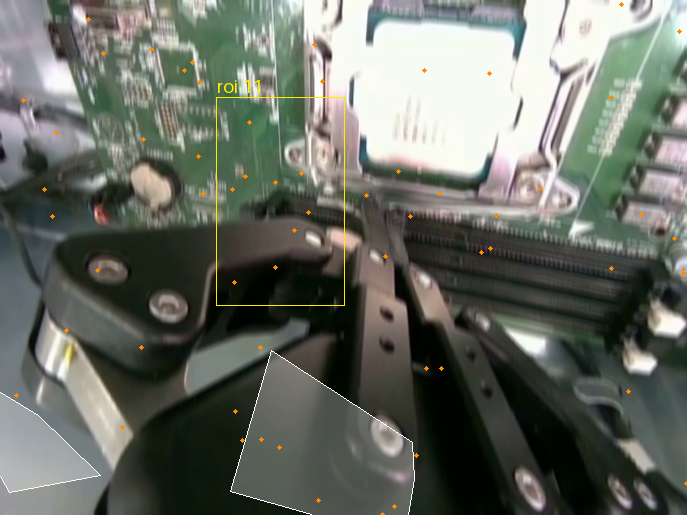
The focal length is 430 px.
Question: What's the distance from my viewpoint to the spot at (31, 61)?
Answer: approx. 187 millimeters

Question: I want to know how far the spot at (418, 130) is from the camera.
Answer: approx. 133 millimeters

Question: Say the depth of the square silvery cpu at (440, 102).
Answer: approx. 126 millimeters

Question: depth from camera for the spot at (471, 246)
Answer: approx. 160 millimeters

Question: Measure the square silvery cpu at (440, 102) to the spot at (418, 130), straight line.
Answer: approx. 11 millimeters

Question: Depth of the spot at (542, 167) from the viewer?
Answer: approx. 134 millimeters

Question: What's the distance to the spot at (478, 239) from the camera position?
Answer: approx. 157 millimeters

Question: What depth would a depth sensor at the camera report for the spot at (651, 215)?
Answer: approx. 128 millimeters

